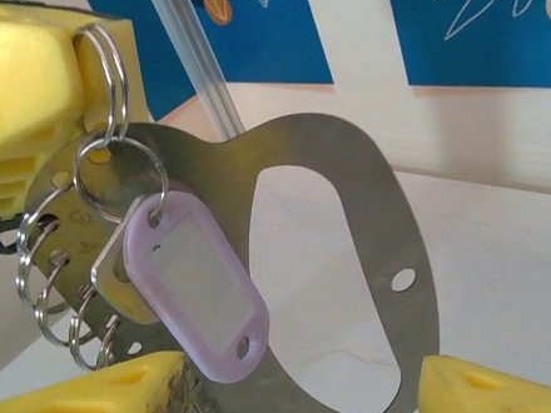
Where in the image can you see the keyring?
(200, 287)

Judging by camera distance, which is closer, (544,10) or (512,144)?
(544,10)

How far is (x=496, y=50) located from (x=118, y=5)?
0.56m

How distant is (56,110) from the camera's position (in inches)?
3.64

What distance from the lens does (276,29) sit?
2.357 ft

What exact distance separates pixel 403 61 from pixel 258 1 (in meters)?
0.24

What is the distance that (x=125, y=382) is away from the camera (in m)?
0.08

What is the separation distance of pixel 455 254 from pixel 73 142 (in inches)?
19.95

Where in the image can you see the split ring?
(107, 76)

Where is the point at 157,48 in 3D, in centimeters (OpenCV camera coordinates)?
(-19.5, -26.2, 81.8)

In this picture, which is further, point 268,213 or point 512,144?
point 268,213

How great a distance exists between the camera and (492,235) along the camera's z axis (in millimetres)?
543

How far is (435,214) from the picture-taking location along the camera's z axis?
605mm

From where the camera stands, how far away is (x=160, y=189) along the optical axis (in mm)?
117

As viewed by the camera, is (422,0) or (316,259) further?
(316,259)

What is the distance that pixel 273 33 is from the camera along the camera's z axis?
724 millimetres

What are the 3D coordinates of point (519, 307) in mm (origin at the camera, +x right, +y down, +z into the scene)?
(233, 97, 460)

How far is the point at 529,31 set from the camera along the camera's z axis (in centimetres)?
48.1

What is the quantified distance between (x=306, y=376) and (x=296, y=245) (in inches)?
8.04
